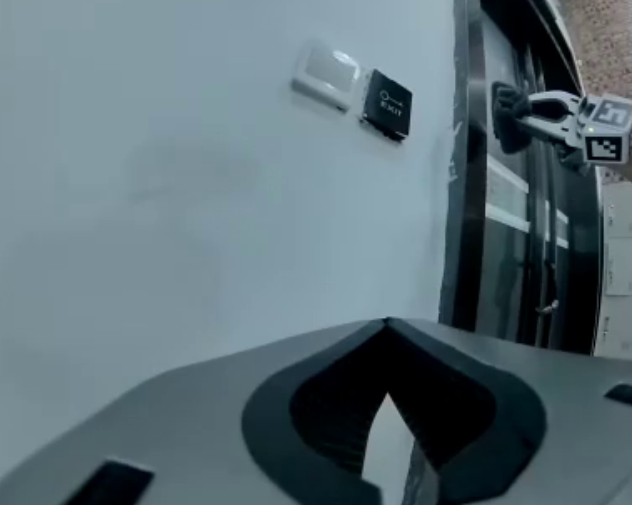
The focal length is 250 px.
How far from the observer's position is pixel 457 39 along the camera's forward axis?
35.7 centimetres

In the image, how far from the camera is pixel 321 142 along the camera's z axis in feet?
0.929

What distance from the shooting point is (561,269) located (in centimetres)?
110.3

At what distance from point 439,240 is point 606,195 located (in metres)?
2.098

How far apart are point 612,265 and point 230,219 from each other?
229.5 cm

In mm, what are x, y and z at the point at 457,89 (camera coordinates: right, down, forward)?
(264, -312, 361)

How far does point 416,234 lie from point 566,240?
1661mm

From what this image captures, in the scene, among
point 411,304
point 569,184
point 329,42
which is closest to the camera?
point 329,42

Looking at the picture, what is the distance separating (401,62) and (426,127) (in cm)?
12.0

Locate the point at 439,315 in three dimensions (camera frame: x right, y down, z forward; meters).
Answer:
(0.189, 0.110, 0.377)

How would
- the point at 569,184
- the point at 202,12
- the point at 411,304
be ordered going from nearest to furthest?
the point at 202,12 < the point at 411,304 < the point at 569,184

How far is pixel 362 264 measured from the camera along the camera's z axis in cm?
31.9

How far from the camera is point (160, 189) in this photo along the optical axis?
0.229m

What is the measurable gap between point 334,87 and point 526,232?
1056 millimetres

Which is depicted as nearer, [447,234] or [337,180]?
[337,180]

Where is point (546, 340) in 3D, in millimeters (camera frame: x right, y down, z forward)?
(1025, 501, 890)

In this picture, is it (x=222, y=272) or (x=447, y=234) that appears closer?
(x=222, y=272)

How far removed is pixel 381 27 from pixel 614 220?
2.197 m

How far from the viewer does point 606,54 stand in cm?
94.8

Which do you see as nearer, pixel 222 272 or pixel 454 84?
pixel 222 272

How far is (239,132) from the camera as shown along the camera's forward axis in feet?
0.812

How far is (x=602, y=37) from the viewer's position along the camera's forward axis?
2.975 feet

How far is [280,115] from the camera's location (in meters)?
0.261
